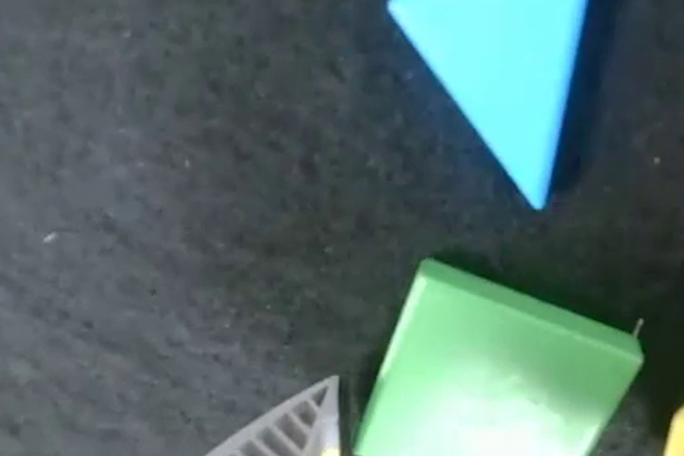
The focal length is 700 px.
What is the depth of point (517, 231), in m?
0.11
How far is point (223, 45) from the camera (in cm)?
10.9
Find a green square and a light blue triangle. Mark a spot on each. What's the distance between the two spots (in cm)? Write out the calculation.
Green square: at (502, 411), depth ≈ 11.8 cm
Light blue triangle: at (509, 39), depth ≈ 9.5 cm
Difference across the image ≈ 5.4 cm
Depth difference = 11.8 - 9.5 = 2.3 cm
Straight-line distance = sqrt(difference across the image^2 + depth difference^2) = sqrt(5.4^2 + 2.3^2) = 5.9 cm
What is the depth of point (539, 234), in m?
0.11
